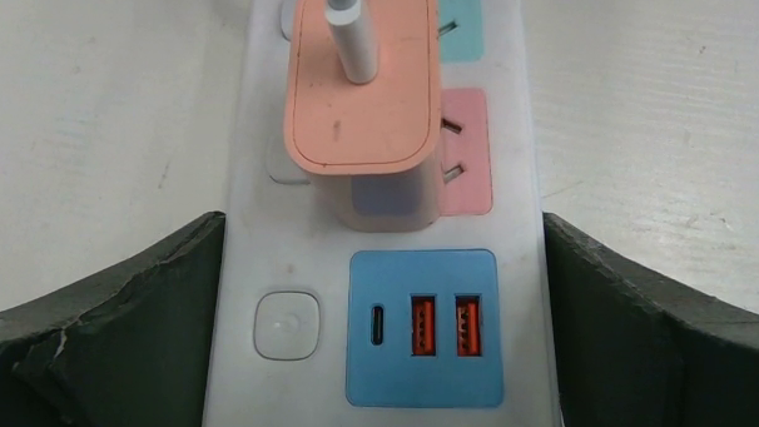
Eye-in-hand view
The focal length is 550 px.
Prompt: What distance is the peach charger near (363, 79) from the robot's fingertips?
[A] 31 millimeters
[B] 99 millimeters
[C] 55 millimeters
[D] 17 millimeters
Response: [C]

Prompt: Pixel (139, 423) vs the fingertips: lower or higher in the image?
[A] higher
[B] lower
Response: [B]

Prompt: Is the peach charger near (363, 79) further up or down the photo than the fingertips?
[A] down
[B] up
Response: [B]

